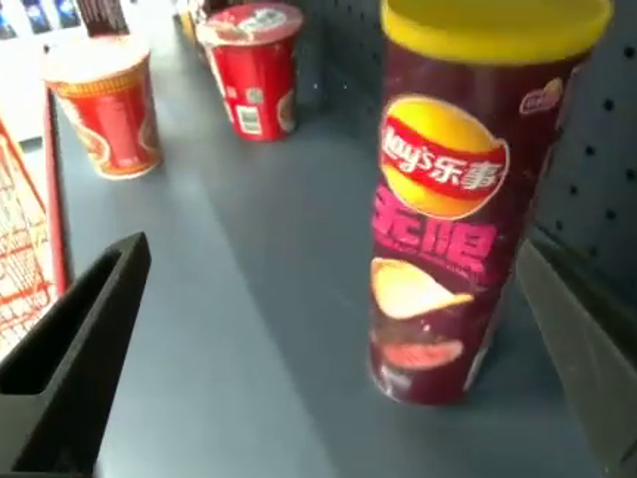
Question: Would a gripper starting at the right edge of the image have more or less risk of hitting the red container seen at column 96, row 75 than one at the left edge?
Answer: less

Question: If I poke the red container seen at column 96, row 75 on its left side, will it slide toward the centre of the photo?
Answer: yes

